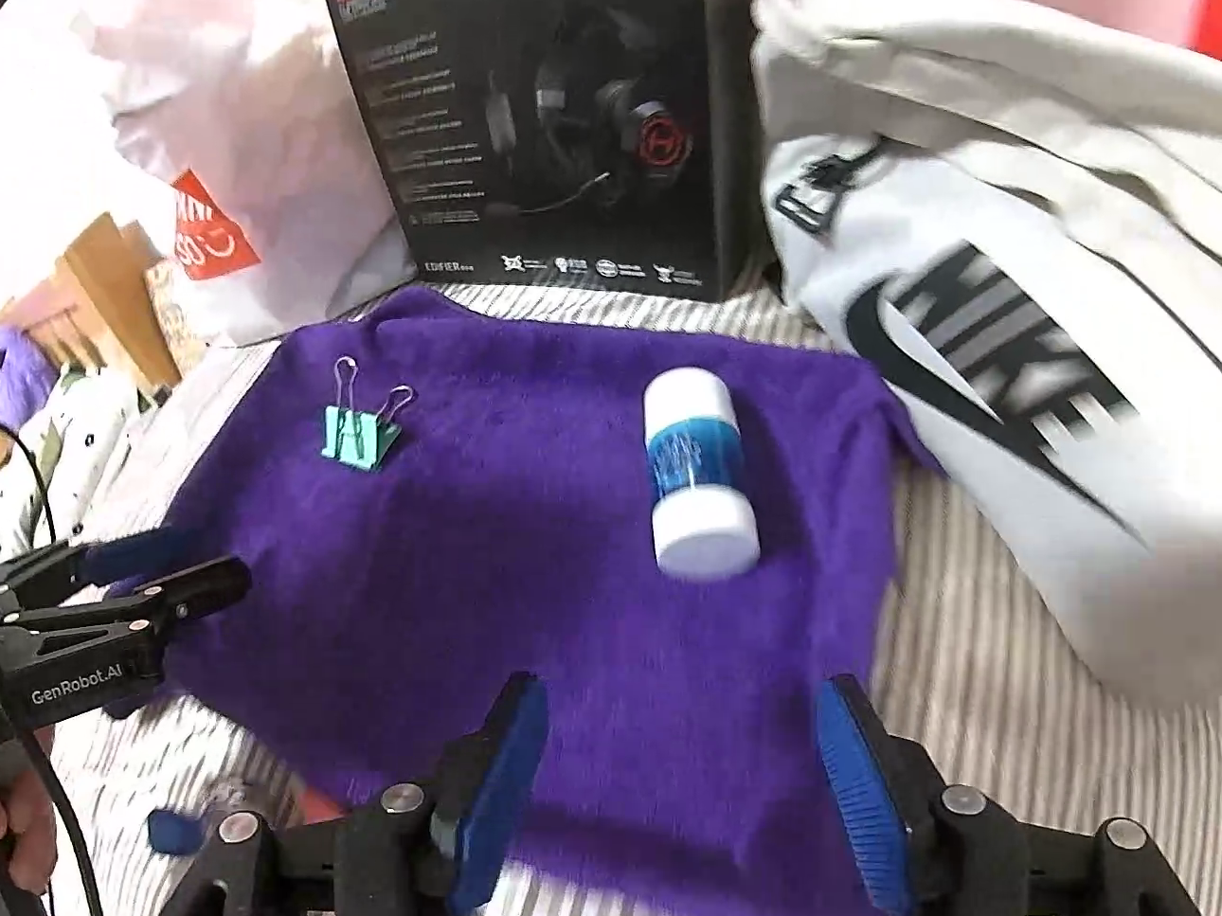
The span of the small white jar from edge to edge is 33 millimetres.
The longest visible dimension of the small white jar is 84 millimetres.
The distance of the small white jar at pixel column 705, row 518 from the white Nike bag at pixel column 1125, row 278 is about 158 millimetres.
